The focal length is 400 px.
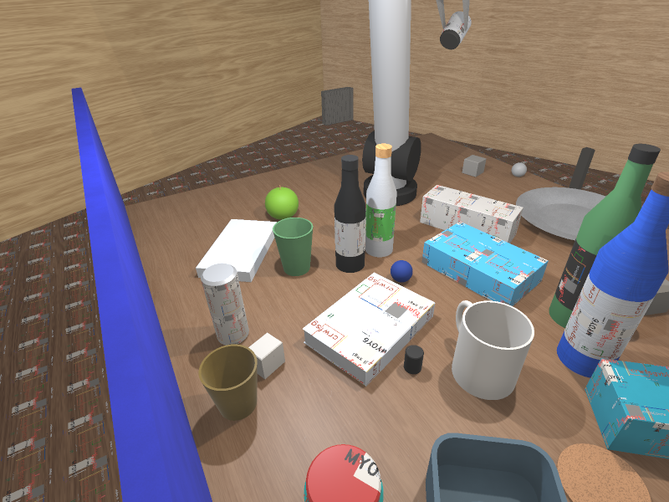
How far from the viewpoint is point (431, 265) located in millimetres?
807

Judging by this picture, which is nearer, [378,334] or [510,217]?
[378,334]

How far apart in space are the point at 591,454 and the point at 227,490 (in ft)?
1.46

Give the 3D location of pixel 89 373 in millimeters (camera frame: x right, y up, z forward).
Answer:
(-882, -442, 1440)

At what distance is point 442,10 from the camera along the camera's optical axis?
120.5 centimetres

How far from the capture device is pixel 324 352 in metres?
0.63

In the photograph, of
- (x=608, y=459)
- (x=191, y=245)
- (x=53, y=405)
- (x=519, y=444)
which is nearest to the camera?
(x=519, y=444)

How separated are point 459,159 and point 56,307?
1.76 metres

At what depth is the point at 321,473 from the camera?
1.226 ft

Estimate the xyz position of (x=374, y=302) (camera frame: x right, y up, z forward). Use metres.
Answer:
(0.068, -0.088, 0.683)

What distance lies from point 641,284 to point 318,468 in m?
0.43

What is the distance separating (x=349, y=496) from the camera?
35.6 centimetres

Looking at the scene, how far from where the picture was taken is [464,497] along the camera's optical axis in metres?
0.46

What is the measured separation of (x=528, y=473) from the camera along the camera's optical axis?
463 mm

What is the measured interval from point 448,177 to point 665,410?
0.80m

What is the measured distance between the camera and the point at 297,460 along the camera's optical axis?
49.7 centimetres

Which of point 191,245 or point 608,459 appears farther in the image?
point 191,245

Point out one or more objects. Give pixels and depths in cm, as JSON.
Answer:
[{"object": "bottle", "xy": [380, 205], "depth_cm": 77.5}, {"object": "mug", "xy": [484, 360], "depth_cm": 52.2}, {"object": "ball", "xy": [401, 271], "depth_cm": 74.9}, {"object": "jar", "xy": [454, 31], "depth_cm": 120.6}]
